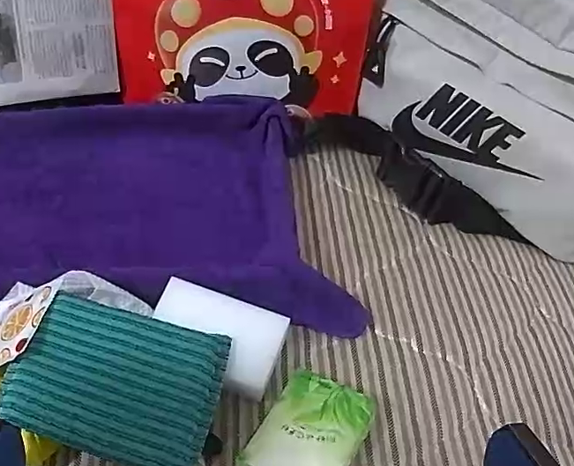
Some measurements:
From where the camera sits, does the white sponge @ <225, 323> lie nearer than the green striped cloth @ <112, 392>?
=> no
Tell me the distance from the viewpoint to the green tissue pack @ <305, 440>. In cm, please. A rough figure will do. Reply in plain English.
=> The image puts the green tissue pack @ <305, 440> at a depth of 28 centimetres.
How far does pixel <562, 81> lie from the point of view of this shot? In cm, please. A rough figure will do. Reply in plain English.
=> As far as I can tell, pixel <562, 81> is 39 centimetres from the camera.
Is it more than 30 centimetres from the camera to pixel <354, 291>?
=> yes
